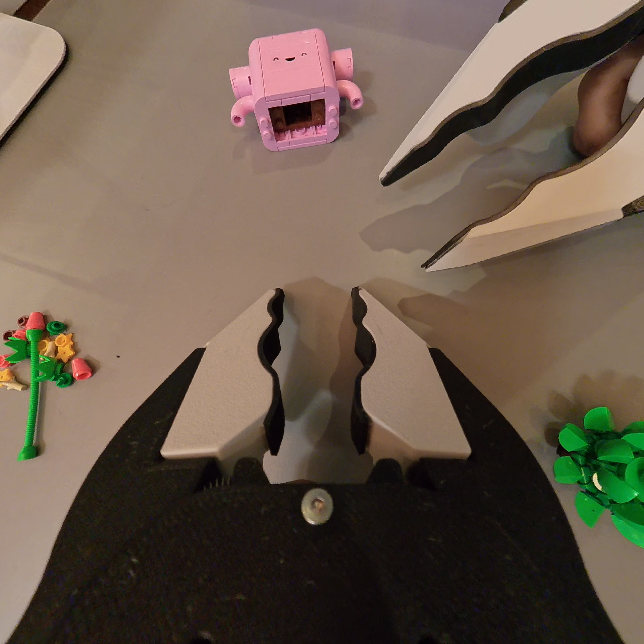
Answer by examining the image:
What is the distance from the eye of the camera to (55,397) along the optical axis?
5.87 inches

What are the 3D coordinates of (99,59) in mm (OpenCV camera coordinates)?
(-168, -197, 203)

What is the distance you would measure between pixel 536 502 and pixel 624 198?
9.7cm

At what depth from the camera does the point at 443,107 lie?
0.359 ft

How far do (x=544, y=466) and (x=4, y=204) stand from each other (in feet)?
1.158

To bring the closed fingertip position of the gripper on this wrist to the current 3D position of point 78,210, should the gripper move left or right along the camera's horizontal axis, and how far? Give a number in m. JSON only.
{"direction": "left", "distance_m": 0.158}

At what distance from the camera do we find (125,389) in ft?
0.486

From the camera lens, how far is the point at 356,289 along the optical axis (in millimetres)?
139

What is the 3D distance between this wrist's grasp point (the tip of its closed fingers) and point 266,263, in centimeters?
3.9

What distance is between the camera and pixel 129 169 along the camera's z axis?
18.0 cm

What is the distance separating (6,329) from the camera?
15.9 cm

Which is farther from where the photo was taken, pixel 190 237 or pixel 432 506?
pixel 190 237

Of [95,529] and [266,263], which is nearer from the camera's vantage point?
[95,529]

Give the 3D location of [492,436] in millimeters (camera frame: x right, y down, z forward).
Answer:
(42, 28, 67)

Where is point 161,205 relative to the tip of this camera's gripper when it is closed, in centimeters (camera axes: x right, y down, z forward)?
(-10.3, -6.0, 2.0)

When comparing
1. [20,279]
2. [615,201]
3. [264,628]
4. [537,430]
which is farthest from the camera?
[20,279]

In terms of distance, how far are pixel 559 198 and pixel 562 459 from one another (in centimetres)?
10.3

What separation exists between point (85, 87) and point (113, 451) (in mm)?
274

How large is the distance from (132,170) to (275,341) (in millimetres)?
170

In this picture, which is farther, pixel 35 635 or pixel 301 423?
pixel 301 423

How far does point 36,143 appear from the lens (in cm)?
18.9

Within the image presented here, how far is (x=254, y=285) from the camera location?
15.8cm

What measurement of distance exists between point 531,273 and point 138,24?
335 millimetres

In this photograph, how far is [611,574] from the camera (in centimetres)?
11.8

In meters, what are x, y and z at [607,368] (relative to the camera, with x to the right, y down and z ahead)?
(0.145, 0.024, 0.137)

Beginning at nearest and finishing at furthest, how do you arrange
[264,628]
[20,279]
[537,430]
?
[264,628] < [537,430] < [20,279]

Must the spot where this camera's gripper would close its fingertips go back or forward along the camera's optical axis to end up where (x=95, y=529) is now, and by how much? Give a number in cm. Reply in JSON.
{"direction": "back", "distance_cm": 10.2}
